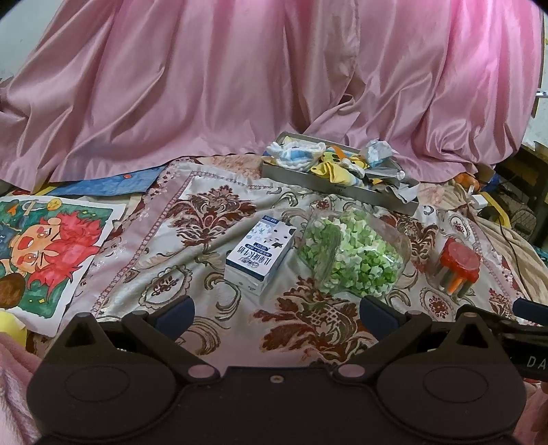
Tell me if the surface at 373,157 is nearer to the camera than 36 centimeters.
no
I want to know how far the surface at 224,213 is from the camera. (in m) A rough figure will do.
0.40 meters
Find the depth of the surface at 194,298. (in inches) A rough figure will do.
11 inches
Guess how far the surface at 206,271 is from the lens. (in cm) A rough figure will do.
31 centimeters
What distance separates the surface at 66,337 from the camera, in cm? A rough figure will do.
6 centimeters
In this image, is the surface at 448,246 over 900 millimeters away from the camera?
no
